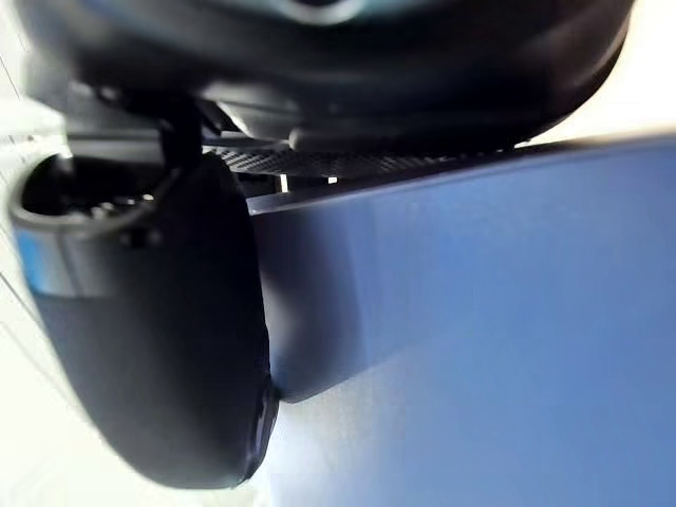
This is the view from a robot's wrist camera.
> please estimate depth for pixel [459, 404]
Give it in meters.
about 0.063 meters
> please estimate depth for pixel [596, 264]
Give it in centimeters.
about 4.7 centimeters
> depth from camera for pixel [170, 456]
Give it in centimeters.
about 6.2 centimeters
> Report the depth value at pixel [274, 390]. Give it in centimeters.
about 8.3 centimeters
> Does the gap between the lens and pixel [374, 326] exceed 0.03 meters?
yes
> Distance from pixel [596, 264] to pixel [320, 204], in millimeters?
about 45 millimeters
